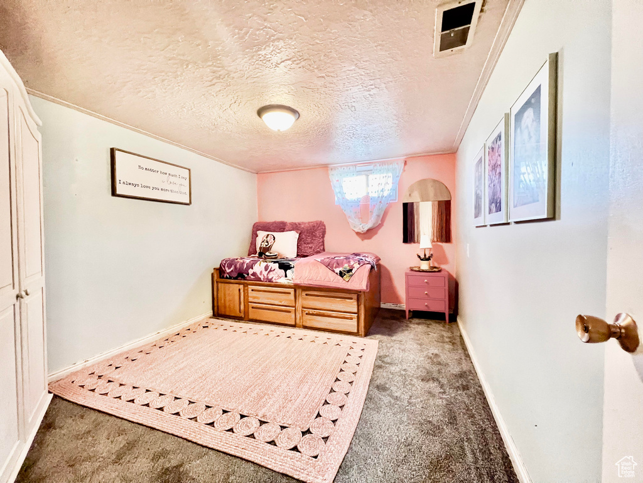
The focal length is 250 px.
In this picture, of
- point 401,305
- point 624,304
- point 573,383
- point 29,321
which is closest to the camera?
point 624,304

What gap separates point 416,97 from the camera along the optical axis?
6.42 ft

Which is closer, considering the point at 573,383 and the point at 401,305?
the point at 573,383

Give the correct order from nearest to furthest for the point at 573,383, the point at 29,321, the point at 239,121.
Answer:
1. the point at 573,383
2. the point at 29,321
3. the point at 239,121

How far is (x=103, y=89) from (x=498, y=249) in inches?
114

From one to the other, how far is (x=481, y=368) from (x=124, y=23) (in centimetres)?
305

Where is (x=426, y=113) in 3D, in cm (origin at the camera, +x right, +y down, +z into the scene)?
(95, -116, 223)

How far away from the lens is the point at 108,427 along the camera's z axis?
1.46 metres

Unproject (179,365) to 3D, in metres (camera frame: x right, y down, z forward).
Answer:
(-1.22, 1.06, 2.11)

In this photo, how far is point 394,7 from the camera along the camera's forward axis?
1.16 metres

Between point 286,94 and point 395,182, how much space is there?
2176mm

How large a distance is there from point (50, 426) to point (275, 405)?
133cm

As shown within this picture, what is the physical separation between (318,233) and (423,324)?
1953 mm

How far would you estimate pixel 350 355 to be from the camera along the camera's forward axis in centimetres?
227

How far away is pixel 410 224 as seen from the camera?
358 cm

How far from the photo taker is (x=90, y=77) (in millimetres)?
1658

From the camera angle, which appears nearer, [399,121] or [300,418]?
[300,418]

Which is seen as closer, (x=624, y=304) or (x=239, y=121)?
(x=624, y=304)

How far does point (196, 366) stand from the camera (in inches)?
82.2

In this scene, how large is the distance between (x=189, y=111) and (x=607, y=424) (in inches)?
111

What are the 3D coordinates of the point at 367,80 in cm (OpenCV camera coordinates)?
(32, -112, 173)

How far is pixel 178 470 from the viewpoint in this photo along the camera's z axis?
121cm

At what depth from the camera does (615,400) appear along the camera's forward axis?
0.48 metres
